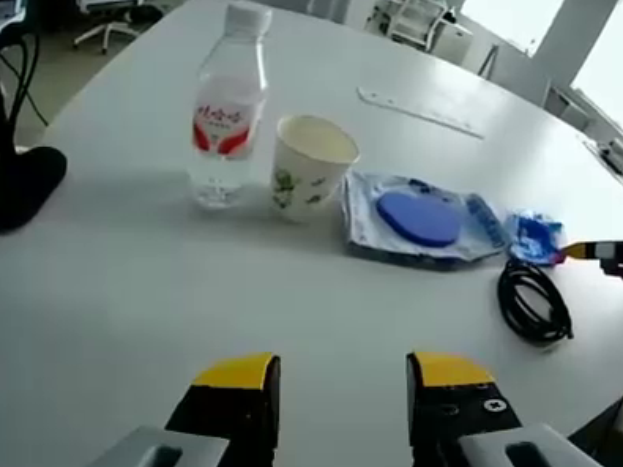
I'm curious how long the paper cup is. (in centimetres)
9.3 centimetres

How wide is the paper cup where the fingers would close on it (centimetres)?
6.1 centimetres

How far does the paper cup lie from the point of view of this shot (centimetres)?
25.6 centimetres

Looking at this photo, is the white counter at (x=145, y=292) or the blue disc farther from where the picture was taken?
the blue disc

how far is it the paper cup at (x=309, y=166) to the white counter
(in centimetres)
15.8 centimetres

